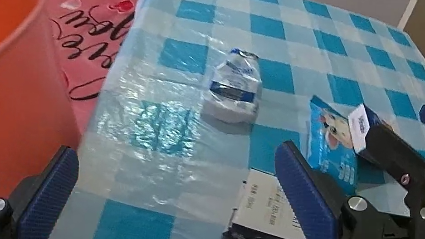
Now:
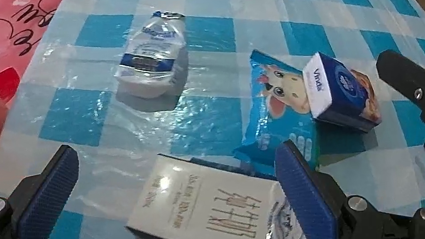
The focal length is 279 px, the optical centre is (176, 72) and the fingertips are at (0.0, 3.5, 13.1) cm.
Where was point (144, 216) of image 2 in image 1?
[247, 215]
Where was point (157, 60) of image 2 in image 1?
[241, 92]
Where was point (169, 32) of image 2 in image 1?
[248, 69]
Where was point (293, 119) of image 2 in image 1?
[343, 151]
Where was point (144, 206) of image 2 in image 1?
[247, 207]
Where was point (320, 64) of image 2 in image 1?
[364, 112]
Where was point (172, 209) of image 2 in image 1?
[267, 210]
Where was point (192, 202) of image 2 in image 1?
[281, 206]
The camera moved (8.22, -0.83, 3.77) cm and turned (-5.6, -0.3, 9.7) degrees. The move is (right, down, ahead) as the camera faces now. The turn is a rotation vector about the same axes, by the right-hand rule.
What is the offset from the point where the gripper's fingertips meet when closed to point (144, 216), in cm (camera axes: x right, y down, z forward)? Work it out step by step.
In image 1: (247, 215)
Lens distortion: too large to triangulate
Estimated depth ≈ 14.1 cm
Right of the camera ≈ -1.8 cm
Down from the camera ≈ 8.1 cm
Offset = (right, down, depth) - fingertips = (-1.8, 8.1, 14.1) - (0.0, 3.5, 13.1) = (-1.8, 4.6, 1.0) cm
Between the fingers? no
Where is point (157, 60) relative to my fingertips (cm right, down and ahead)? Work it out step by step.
In image 1: (241, 92)
Lens distortion: small
With the camera's turn undone = (241, 92) rotated by (5.6, 0.3, -9.7) degrees = (243, 53)
Parallax in x = 243 - 157 = 86 px
Pixels from centre = 243 - 176 = 67 px
Depth = (focal length * move right - pixels from centre * move ahead) / parallax = (279 * 8.22 - 67 * 3.77) / 86 = (2293.38 - 252.59) / 86 = 2040.79 / 86 = 23.7 cm
Right of the camera = (x - centre x) * depth / focal length = (157 - 176) * 23.7 / 279 = -1.6 cm
Down from the camera = (y - centre y) * depth / focal length = (60 - 72) * 23.7 / 279 = -1.0 cm
Offset = (right, down, depth) - fingertips = (-1.6, -1.0, 23.7) - (0.0, 3.5, 13.1) = (-1.6, -4.5, 10.6) cm
Between the fingers? no
